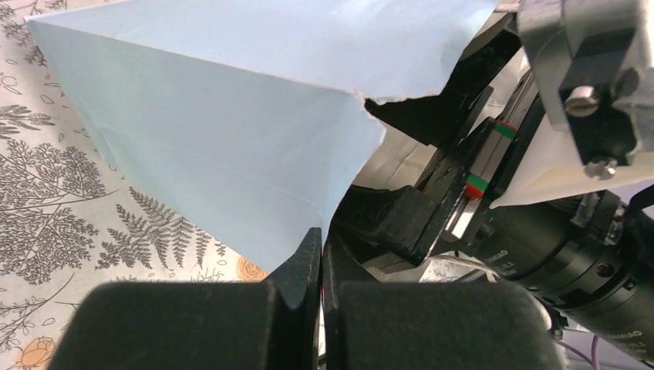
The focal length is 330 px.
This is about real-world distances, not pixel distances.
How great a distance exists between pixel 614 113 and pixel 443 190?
0.181ft

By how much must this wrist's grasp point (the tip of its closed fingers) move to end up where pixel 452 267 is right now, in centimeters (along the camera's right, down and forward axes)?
(20.5, 11.0, 39.3)

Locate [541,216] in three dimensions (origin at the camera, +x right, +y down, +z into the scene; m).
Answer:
(0.085, 0.011, 0.131)

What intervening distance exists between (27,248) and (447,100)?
30.4 cm

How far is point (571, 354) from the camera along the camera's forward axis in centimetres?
62.6

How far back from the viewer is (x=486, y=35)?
13.8cm

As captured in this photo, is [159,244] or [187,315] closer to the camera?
[187,315]

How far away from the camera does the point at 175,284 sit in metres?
0.035

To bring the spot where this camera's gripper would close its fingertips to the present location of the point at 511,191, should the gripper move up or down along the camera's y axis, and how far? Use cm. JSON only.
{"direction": "up", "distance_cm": 1.8}

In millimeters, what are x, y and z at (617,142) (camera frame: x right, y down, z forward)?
(57, -9, 65)

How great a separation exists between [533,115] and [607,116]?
2.25 inches

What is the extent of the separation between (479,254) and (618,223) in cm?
5.2

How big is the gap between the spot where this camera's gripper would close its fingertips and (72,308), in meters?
0.229

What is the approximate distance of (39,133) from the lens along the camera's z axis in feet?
0.842

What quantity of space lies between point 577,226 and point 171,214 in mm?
299

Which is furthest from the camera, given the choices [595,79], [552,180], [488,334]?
[552,180]

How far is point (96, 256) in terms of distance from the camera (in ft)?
0.866

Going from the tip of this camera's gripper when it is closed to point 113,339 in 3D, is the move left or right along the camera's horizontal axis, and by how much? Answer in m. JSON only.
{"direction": "left", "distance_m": 0.018}

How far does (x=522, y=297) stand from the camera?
0.034m

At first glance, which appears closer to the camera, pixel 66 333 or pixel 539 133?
pixel 66 333

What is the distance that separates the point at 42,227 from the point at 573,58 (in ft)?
1.070

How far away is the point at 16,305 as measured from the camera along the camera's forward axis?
0.232 metres

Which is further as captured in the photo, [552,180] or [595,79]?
[552,180]

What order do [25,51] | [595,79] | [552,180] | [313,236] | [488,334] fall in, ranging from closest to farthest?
[488,334], [595,79], [552,180], [313,236], [25,51]

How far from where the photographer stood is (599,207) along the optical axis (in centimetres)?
12.6

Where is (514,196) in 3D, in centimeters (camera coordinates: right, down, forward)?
(6.0, 0.2, 10.6)

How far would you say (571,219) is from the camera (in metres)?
0.127
